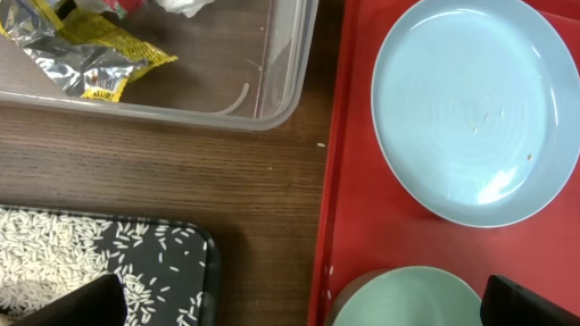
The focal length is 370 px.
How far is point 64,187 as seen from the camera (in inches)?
9.66

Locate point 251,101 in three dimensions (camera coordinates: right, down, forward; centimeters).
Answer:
(-2.7, -4.4, 26.8)

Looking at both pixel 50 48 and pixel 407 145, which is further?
pixel 407 145

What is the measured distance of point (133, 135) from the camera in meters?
0.254

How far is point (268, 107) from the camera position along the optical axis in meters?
0.268

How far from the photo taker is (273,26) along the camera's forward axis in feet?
0.893

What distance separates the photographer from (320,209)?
27.2cm

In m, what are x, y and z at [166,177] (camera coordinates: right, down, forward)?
(-0.084, 0.010, 0.256)

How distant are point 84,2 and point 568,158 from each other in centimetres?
36.8

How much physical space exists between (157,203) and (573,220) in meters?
0.340

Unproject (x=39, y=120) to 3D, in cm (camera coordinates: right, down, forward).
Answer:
(-16.3, -2.7, 24.5)

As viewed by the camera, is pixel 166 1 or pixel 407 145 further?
pixel 407 145

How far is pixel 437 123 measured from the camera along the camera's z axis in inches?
11.35

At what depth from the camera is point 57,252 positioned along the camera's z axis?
0.238m

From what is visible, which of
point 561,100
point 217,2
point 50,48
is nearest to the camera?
point 50,48

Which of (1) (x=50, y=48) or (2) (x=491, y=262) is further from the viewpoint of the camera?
(2) (x=491, y=262)

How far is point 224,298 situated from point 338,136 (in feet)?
0.459

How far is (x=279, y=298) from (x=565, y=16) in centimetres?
34.2

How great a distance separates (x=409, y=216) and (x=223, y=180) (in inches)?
5.66

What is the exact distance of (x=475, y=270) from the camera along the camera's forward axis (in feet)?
0.944

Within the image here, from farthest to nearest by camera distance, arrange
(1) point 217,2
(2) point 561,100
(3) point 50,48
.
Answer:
(2) point 561,100
(1) point 217,2
(3) point 50,48

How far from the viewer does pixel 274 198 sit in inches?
10.51

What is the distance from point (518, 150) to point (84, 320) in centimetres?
32.4
